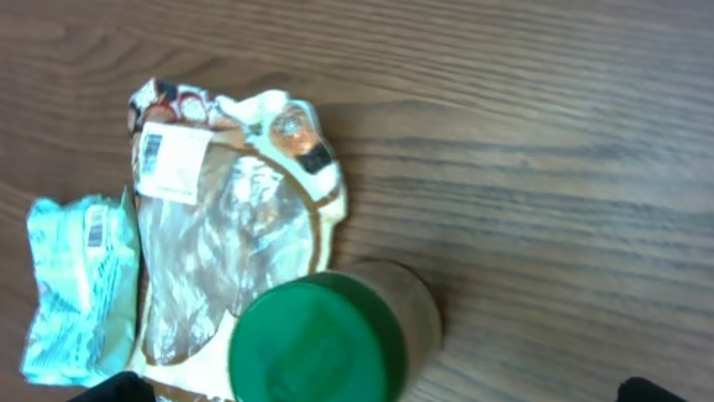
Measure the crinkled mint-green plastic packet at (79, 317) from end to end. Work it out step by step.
Real span: about 11.3 cm
Opposite edges: (76, 384), (85, 198)
Span in pixels = sqrt((85 - 76)^2 + (384 - 198)^2) = 186 px
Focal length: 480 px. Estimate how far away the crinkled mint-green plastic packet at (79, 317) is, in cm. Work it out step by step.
Distance = focal length * real span / span in pixels = 480 * 11.3 / 186 = 29.2 cm
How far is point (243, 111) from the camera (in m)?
0.25
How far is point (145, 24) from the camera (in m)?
0.30
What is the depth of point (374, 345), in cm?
16.2
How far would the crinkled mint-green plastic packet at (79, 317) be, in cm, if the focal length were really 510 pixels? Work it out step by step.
Distance = focal length * real span / span in pixels = 510 * 11.3 / 186 = 31.0 cm
